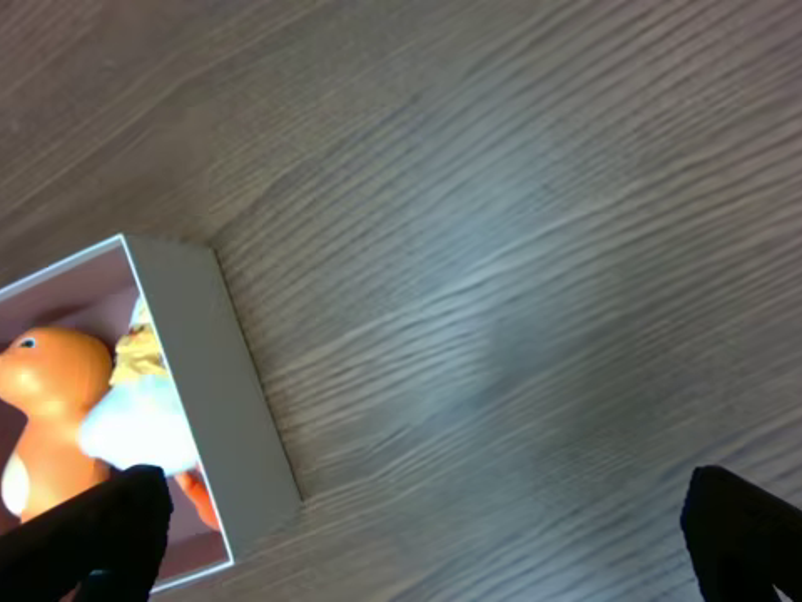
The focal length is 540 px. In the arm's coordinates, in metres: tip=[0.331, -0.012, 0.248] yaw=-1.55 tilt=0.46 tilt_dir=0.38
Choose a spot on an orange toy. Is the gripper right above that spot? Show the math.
Orange toy: pixel (52, 367)
Going straight down, the gripper lands at: (489, 355)
Gap right in the image ≈ -0.279 m
Gap up in the image ≈ -0.009 m
Image right, in the arm's axes = (cos(yaw), sin(yaw)) = (cos(-1.55), sin(-1.55)) = (0.021, -1.000)
Image up, in the arm's axes = (-sin(yaw), cos(yaw)) = (1.000, 0.021)
Move = gap right * image right + gap up * image up = -0.279 * (0.021, -1.000) + (-0.009) * (1.000, 0.021) = (-0.015, 0.279) m
Goal = tip + move = (0.331, -0.012) + (-0.015, 0.279) = (0.316, 0.267) m
Length of the move = sqrt((-0.015)^2 + 0.279^2) = 0.279 m
Lined up (within 0.02 m)? 0.279 >= 0.02, so no
